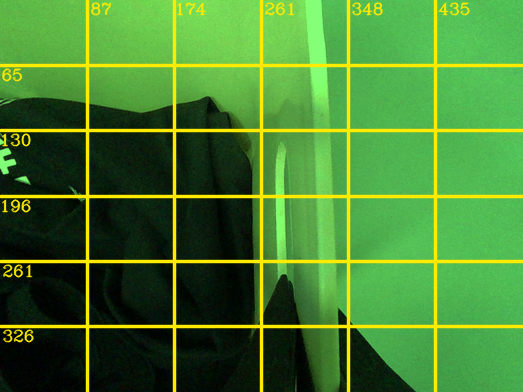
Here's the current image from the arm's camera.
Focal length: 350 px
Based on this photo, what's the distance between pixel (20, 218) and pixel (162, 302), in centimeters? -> 10.9
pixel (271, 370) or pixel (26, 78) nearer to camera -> pixel (271, 370)
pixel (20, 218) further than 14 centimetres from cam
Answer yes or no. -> Yes.
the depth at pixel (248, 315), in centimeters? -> 19.0
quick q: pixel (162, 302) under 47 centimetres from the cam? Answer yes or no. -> Yes.
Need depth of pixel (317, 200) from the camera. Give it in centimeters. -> 6.6
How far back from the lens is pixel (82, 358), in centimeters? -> 19.8
